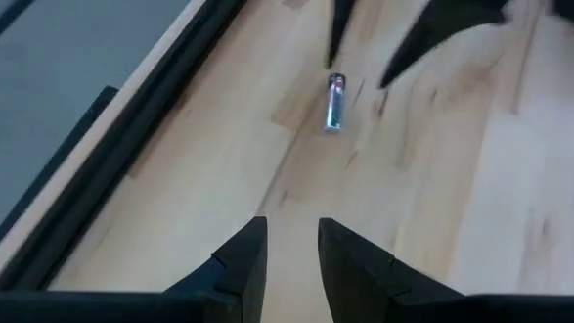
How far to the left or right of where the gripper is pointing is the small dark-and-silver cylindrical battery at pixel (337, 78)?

0.047 m right

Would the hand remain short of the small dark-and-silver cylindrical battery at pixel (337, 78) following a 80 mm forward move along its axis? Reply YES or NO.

YES

